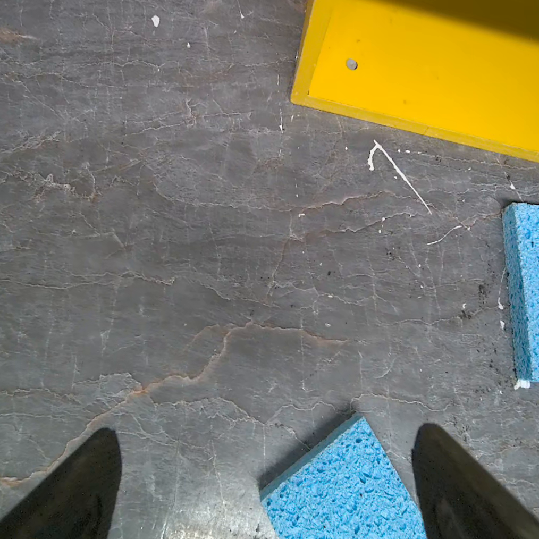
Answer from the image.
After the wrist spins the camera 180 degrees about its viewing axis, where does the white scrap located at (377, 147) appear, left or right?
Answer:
left
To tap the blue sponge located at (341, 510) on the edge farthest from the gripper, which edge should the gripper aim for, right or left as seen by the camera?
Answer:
right
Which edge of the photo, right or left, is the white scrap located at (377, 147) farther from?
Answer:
left
